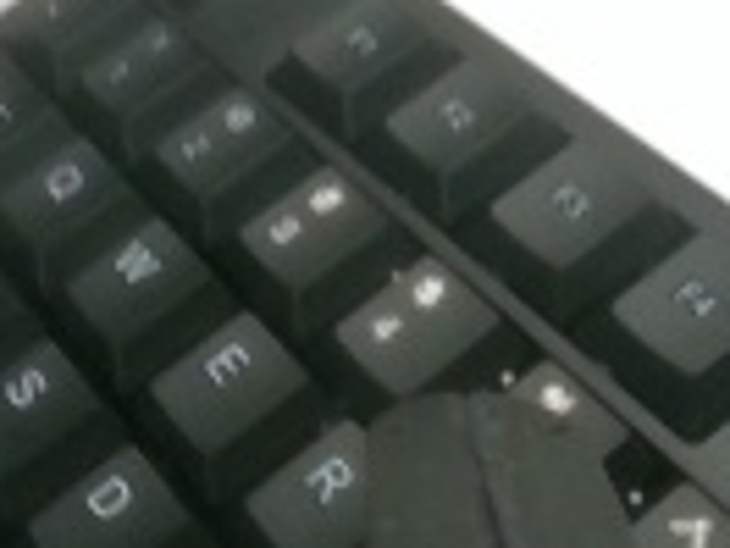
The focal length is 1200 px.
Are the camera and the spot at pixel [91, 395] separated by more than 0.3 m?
No.

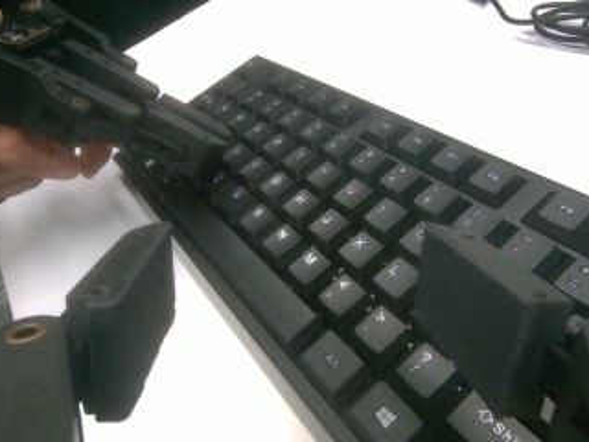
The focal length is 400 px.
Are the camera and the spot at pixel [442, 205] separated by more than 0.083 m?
Yes.

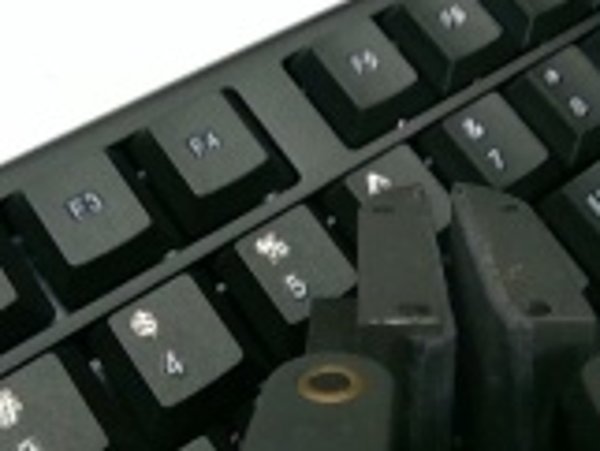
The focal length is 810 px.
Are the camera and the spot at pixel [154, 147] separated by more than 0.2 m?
No.

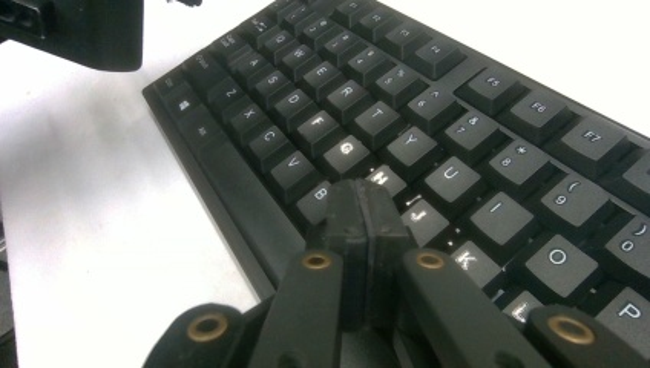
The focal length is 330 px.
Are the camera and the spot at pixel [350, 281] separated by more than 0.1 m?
No.

